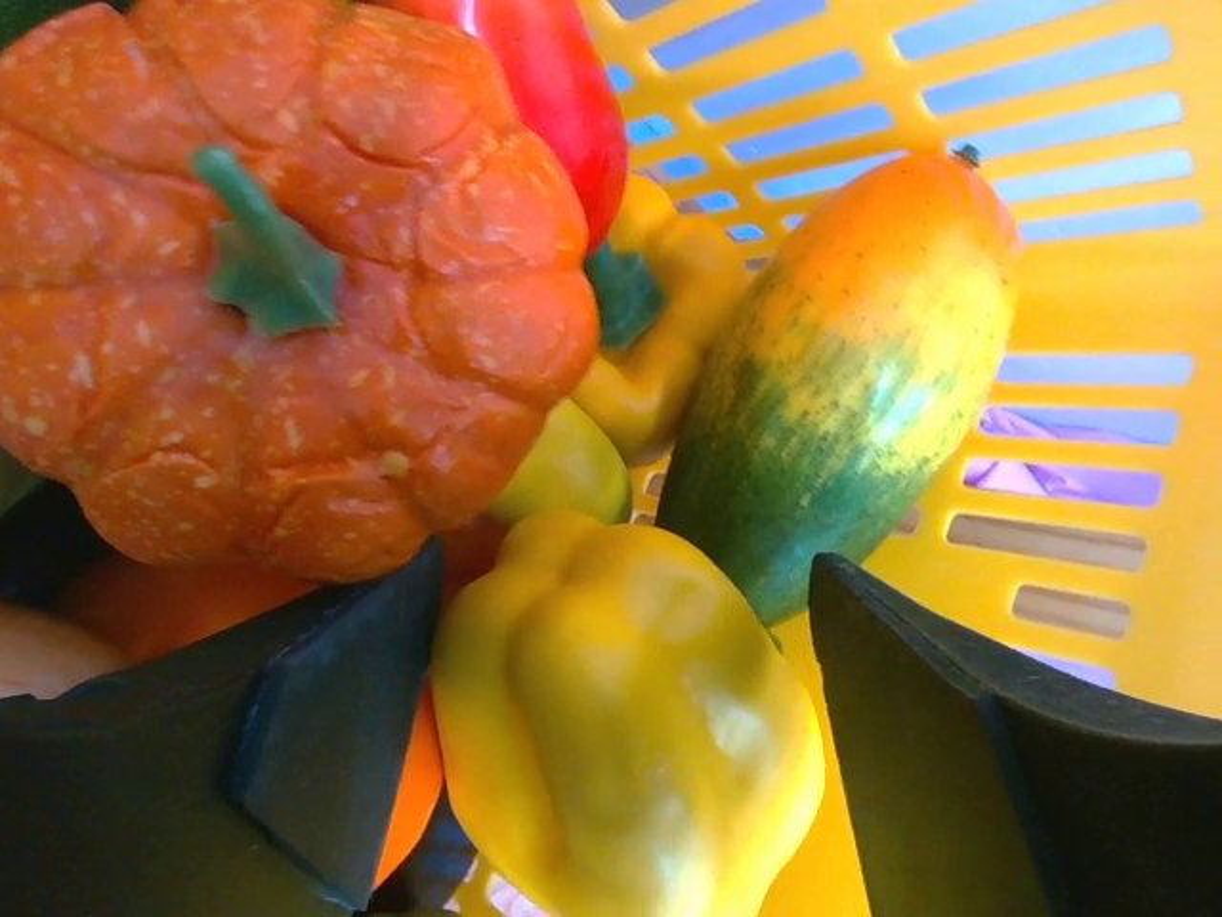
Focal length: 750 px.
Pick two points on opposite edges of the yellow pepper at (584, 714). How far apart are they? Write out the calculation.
Real size ≈ 6.3 cm
Opposite edges: (436, 714), (814, 714)
Apparent size = 814 - 436 = 378 px
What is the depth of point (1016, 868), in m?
0.07
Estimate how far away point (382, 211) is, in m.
0.09
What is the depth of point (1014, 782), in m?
0.07
